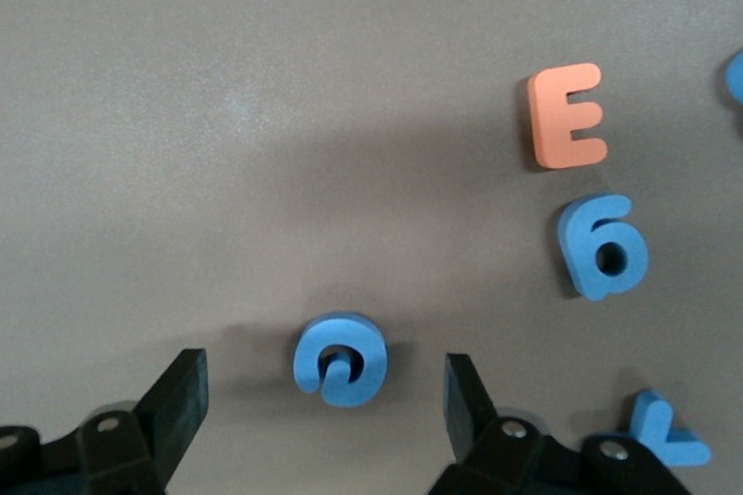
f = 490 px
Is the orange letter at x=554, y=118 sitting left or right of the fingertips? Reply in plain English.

The lateral correction needed for the orange letter at x=554, y=118 is to the right.

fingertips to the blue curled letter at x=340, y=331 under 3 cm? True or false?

True.

